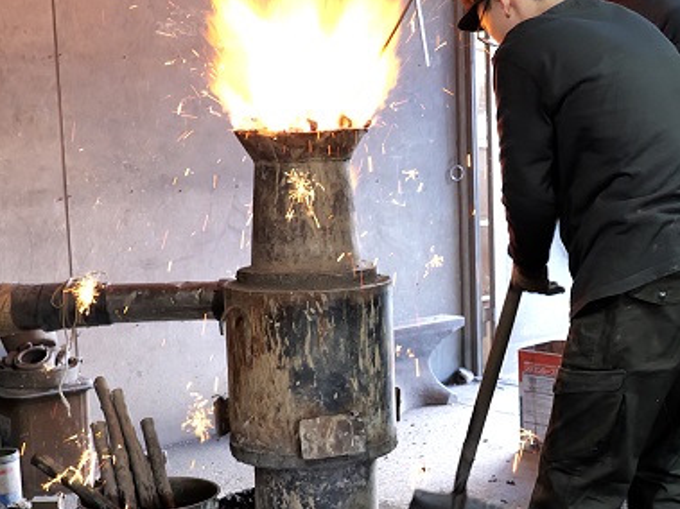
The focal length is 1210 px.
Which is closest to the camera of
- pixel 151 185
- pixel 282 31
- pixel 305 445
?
pixel 305 445

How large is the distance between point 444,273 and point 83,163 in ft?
7.75

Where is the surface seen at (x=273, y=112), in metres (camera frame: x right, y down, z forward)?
(-0.24, -0.53, 4.54)

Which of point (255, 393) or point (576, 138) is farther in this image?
point (255, 393)

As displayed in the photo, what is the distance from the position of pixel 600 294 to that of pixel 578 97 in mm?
532

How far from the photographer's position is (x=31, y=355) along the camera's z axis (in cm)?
526

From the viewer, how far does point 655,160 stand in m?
3.17

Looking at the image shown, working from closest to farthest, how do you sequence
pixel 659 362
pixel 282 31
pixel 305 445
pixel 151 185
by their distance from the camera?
1. pixel 659 362
2. pixel 305 445
3. pixel 282 31
4. pixel 151 185

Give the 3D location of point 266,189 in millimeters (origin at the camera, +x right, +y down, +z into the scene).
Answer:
(-257, -231, 4347)

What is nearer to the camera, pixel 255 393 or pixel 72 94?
pixel 255 393

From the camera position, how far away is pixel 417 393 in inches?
272

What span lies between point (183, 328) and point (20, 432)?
1.19 meters

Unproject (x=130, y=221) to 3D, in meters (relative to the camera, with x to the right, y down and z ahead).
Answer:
(-1.02, -0.16, 6.05)

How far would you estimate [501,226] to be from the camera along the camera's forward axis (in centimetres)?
744

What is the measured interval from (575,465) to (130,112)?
3449 millimetres

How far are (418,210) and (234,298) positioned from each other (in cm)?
289

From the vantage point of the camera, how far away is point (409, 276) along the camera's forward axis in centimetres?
708

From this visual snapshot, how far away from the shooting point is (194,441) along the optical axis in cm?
632

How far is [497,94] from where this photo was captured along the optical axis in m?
3.40

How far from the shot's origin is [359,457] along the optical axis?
437 centimetres

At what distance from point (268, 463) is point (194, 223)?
2170mm

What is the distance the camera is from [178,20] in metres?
6.14
